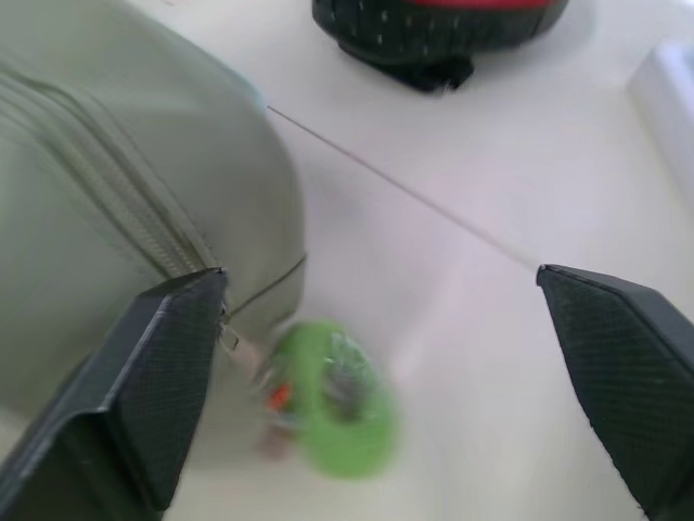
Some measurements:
**In this picture, how far from the camera is the point at (197, 116), in mm?**
112 mm

**farther from camera: the point at (452, 97) or the point at (570, 344)?**
The point at (452, 97)

**Need the camera-distance difference: the point at (207, 274) minus the point at (118, 320). (in mm)**
25 mm

**Estimate how far from the lens the point at (609, 423) is. (in mm)**
76 mm

**What's the depth of the point at (323, 123) in this frame, in mm?**
308 mm

